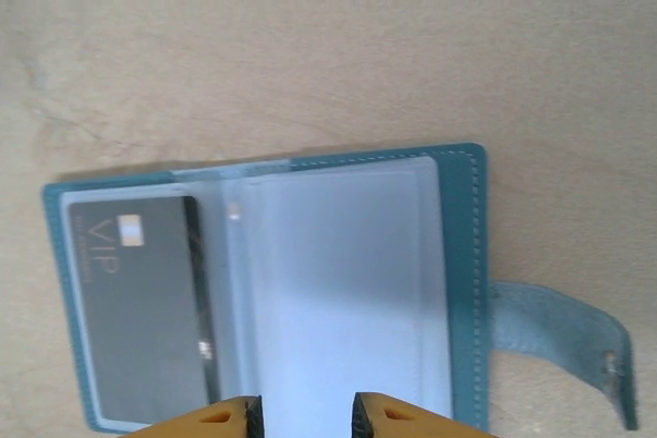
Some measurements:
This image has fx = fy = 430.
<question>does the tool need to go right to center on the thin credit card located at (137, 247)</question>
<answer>nope</answer>
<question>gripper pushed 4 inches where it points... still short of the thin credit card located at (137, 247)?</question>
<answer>nope</answer>
